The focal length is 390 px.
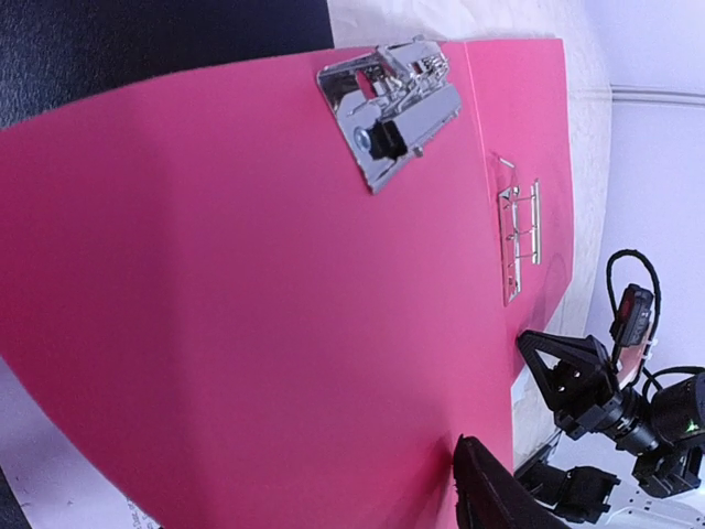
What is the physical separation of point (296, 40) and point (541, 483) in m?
0.638

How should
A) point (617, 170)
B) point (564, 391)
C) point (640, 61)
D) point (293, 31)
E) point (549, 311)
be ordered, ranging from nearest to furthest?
point (293, 31) → point (564, 391) → point (549, 311) → point (640, 61) → point (617, 170)

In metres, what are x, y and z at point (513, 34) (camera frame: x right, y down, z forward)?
(0.132, -0.190, 0.264)

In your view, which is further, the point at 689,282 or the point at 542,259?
the point at 689,282

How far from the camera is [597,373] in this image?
0.296 m

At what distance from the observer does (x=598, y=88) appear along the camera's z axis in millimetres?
520

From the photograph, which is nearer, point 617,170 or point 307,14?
point 307,14

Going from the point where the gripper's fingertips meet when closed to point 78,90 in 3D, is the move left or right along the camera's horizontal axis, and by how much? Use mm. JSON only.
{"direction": "left", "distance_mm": 75}

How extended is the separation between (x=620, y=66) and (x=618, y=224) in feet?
1.076

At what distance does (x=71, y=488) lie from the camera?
83 millimetres

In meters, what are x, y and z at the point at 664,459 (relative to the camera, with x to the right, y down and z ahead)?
(0.334, 0.208, 0.286)

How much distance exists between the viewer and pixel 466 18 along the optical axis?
0.213m

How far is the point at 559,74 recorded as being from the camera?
1.142ft

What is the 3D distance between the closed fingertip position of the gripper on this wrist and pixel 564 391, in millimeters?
301

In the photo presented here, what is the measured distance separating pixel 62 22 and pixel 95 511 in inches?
5.81

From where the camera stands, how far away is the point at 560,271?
42.3 centimetres

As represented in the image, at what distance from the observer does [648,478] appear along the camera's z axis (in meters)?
0.295

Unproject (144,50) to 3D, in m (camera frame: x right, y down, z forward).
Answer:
(-0.061, -0.063, 0.091)

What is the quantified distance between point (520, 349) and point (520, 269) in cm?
8.1

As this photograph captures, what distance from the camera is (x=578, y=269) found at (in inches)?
20.18

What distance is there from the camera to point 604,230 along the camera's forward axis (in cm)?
69.3

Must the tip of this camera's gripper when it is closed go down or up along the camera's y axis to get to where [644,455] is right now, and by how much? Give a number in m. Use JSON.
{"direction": "down", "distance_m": 0.158}

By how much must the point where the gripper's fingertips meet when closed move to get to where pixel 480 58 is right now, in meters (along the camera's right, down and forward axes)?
(0.082, -0.186, 0.128)

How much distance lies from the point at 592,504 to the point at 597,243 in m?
0.443

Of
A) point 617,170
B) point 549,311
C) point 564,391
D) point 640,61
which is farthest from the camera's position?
point 617,170

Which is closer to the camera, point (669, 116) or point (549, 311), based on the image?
point (549, 311)

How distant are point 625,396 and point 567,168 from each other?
25.9 centimetres
